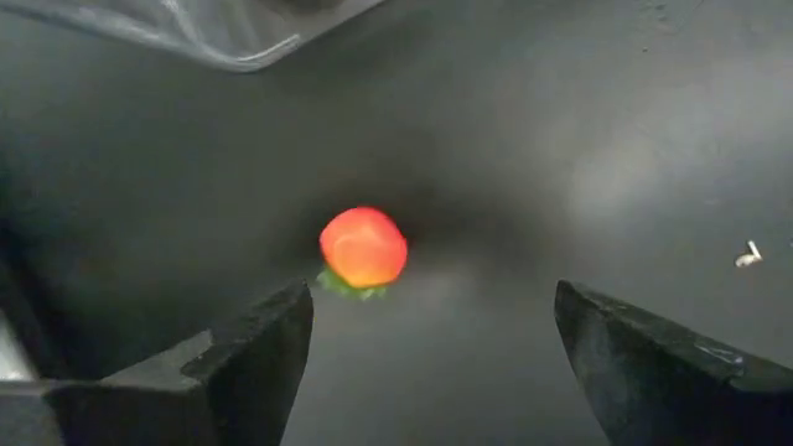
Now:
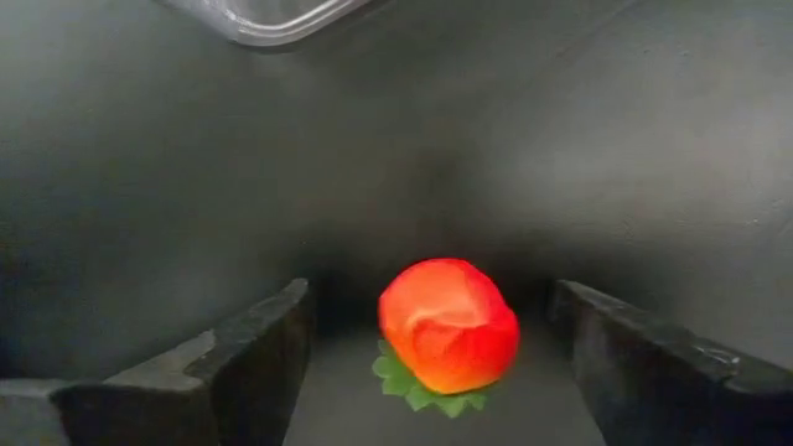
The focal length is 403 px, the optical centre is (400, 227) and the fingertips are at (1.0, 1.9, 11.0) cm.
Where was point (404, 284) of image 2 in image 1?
[334, 223]
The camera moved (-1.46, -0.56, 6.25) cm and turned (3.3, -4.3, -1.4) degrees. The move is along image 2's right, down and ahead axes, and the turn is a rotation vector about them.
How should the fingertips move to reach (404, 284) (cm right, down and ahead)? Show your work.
In image 1: (334, 223)
Lens distortion: small
Corrected for the turn = (334, 223) rotated by (-3.3, 4.3, 1.4) degrees = (365, 245)
Disparity in x = 365 - 404 = -39 px
Pixels from centre = 365 - 400 = -35 px
Depth = (focal length × move right - pixels from centre × move ahead) / disparity = (403 × (-1.46) - (-35) × 6.25) / (-39) = (-588.38 - (-218.75)) / (-39) = -369.63 / (-39) = 9.5 cm
Right of the camera = (x - centre x) × depth / focal length = (404 - 400) × 9.5 / 403 = 0.1 cm
Down from the camera = (y - centre y) × depth / focal length = (284 - 227) × 9.5 / 403 = 1.3 cm
Offset = (right, down, depth) - fingertips = (0.1, 1.3, 9.5) - (1.0, 1.9, 11.0) = (-0.9, -0.6, -1.5) cm
Between the fingers? maybe
